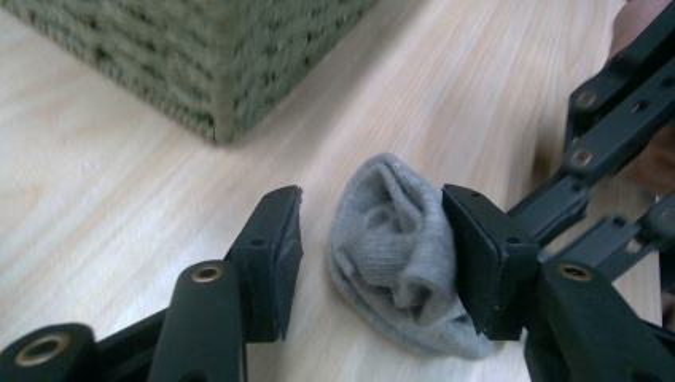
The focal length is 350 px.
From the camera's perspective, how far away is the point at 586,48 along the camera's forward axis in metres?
0.263

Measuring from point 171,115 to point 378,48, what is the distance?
0.115 metres

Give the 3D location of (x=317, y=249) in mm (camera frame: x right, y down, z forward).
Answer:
(-7, 21, 126)

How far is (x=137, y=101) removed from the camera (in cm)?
13.3

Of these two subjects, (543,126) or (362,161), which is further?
(543,126)

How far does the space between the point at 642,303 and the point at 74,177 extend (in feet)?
0.786

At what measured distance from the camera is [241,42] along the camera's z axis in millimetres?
98

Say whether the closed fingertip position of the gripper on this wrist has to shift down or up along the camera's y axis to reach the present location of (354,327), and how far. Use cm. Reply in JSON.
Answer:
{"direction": "down", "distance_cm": 4.0}

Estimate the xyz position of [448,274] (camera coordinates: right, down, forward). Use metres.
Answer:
(0.027, 0.020, 0.083)

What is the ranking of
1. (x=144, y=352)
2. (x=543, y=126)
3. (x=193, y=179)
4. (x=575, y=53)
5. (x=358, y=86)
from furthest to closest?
(x=575, y=53), (x=543, y=126), (x=358, y=86), (x=193, y=179), (x=144, y=352)

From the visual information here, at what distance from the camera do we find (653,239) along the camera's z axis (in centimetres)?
9.4

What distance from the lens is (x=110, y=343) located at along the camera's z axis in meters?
0.060

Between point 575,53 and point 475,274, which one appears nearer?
point 475,274

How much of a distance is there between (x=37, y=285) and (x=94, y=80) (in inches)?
3.08

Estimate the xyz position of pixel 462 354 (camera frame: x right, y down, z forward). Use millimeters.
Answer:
(42, 54, 113)

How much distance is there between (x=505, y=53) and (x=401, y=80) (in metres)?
0.093

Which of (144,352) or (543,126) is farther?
(543,126)

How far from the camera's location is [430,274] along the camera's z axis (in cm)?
8.2

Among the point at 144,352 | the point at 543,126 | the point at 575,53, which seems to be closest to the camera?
the point at 144,352

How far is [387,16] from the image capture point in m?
0.206

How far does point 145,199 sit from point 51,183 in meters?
0.028

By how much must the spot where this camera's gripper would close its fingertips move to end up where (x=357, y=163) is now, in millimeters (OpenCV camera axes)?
(-2, -18, 37)

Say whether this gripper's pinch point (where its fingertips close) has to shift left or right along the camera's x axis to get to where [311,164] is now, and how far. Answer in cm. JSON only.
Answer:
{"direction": "left", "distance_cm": 2.1}

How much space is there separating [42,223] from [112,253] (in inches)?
0.89

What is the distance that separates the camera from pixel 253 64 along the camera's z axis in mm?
113

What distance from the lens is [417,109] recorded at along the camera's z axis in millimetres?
176

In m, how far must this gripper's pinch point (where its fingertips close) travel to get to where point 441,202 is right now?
0.026
